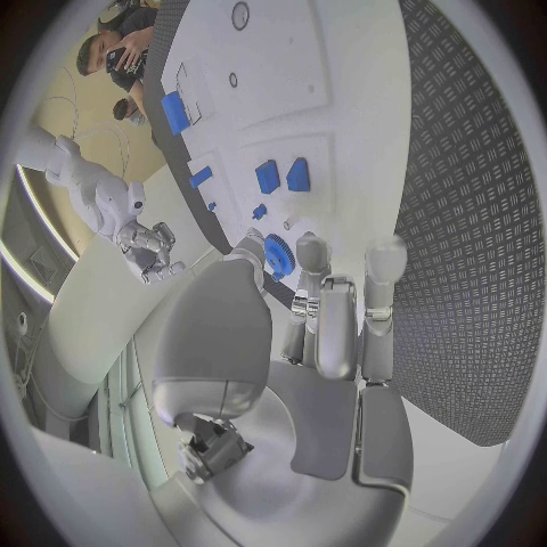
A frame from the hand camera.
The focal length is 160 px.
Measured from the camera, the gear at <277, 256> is 22.9 cm away.
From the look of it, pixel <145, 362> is 103.7 cm from the camera.
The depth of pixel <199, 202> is 43.4 cm.
